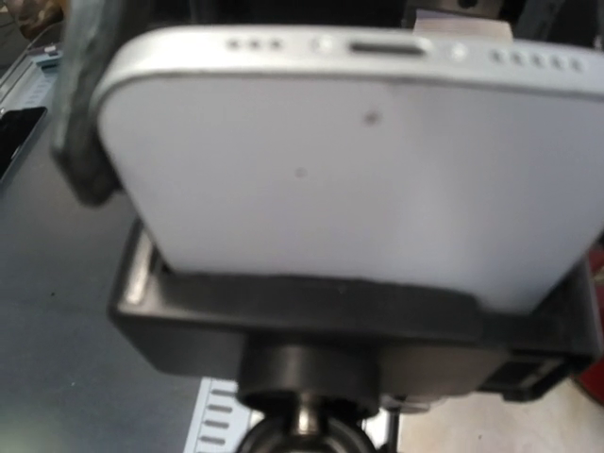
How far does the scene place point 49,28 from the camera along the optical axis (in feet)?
2.123

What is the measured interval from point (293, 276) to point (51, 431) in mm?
333

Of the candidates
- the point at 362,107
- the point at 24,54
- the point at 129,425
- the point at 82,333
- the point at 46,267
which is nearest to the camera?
the point at 362,107

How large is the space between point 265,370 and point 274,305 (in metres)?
0.011

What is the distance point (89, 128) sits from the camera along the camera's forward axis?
60mm

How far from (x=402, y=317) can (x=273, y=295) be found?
0.020m

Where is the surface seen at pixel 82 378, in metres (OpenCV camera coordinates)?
(-0.163, 0.115, 0.338)

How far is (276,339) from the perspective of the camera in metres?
0.074

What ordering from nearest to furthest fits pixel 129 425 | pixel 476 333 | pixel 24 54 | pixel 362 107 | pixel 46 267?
1. pixel 362 107
2. pixel 476 333
3. pixel 129 425
4. pixel 46 267
5. pixel 24 54

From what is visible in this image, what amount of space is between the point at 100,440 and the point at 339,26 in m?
0.314

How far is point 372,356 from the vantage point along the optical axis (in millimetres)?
76

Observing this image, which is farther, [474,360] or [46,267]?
[46,267]

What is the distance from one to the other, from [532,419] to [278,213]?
0.279 meters

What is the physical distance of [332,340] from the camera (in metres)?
0.072

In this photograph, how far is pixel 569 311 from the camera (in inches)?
2.94

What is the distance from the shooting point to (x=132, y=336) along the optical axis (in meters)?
0.082

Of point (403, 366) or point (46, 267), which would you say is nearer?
point (403, 366)

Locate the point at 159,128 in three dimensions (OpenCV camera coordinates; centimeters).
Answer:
(-1.5, -1.1, 5.2)

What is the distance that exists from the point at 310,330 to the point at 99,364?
324 millimetres

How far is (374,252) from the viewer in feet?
0.226

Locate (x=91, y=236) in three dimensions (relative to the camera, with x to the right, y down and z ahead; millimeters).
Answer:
(-189, 9, 421)

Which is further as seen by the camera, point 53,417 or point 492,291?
point 53,417

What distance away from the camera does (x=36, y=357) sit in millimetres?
356
